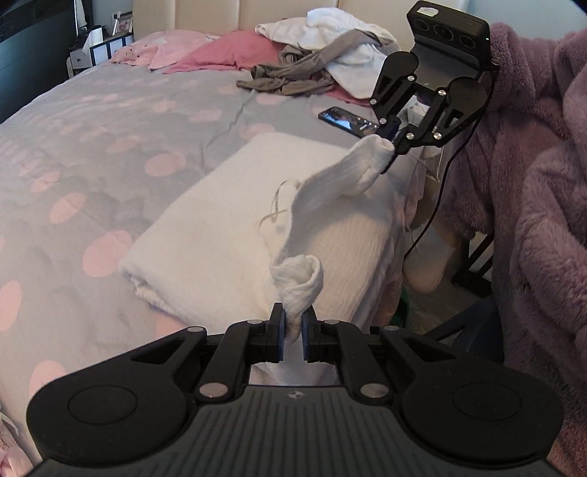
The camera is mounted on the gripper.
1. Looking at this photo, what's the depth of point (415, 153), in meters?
0.511 m
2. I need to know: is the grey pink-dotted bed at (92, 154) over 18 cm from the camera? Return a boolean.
True
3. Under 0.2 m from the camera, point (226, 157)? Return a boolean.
False
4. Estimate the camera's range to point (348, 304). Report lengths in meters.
0.211 m
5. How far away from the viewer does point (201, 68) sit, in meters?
0.759 m
